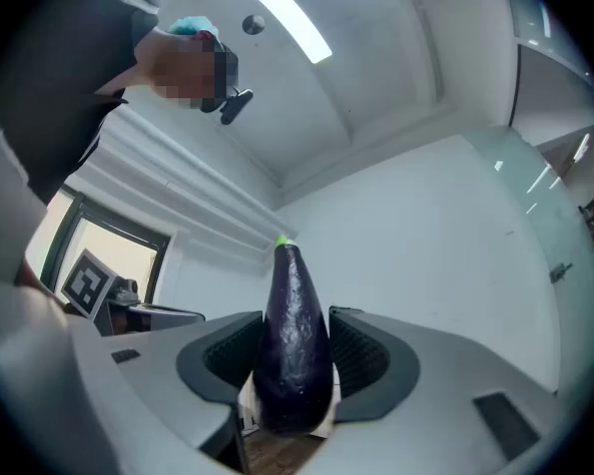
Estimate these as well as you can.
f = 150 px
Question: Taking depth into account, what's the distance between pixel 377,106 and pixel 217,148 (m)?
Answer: Best guess: 2.359m.

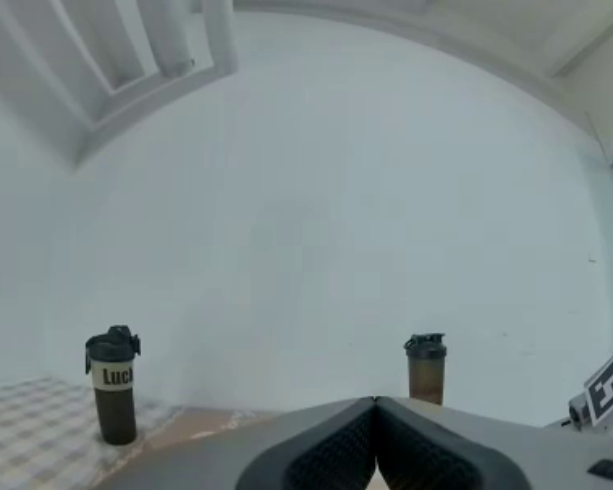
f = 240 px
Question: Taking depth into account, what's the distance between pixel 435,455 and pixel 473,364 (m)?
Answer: Best guess: 0.819m.

